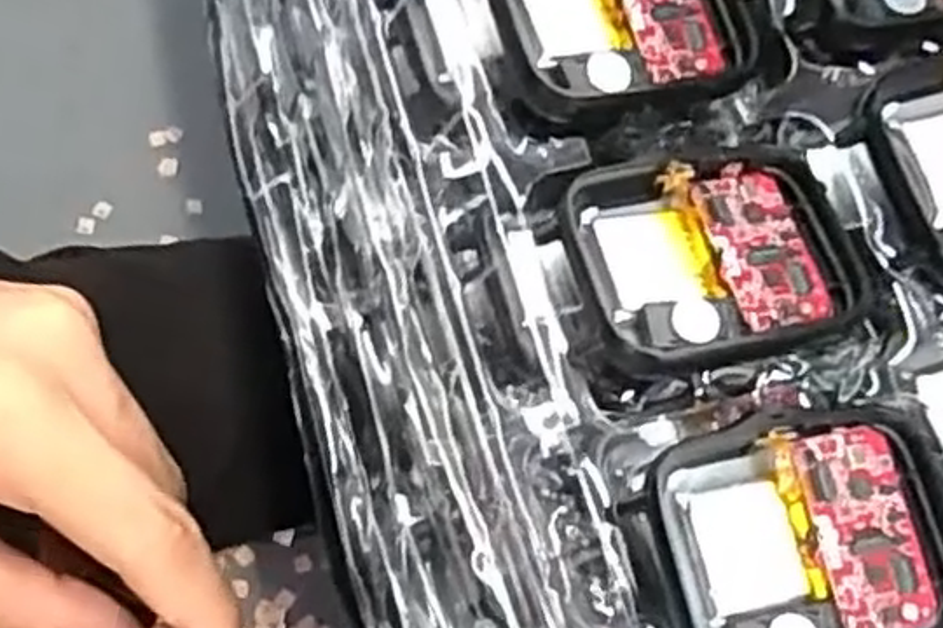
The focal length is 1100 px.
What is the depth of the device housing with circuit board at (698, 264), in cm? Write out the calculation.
Endpoints: (573, 272), (868, 272)
Real size ≈ 4.7 cm
Size in pixels = 868 − 573 = 295 px
Depth = focal length × real size / size in pixels = 1100 × 4.7 / 295 = 17.5 cm
